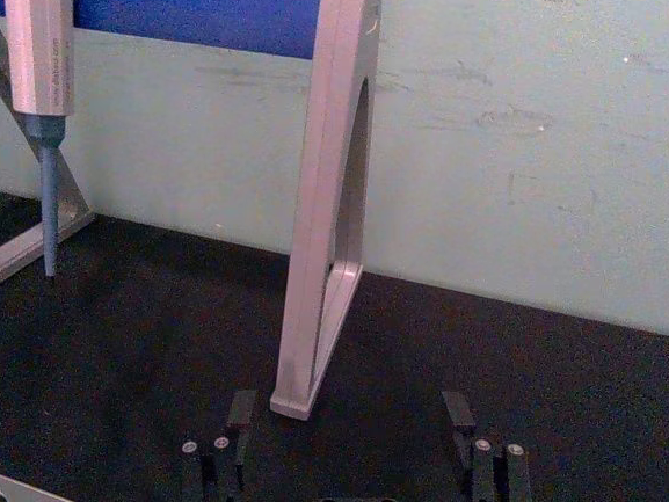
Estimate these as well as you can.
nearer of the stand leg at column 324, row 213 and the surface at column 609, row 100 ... The stand leg at column 324, row 213.
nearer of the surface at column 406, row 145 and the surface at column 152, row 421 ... The surface at column 152, row 421.
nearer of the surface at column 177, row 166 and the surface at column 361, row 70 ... The surface at column 361, row 70.
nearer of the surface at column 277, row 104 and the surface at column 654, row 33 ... The surface at column 654, row 33.
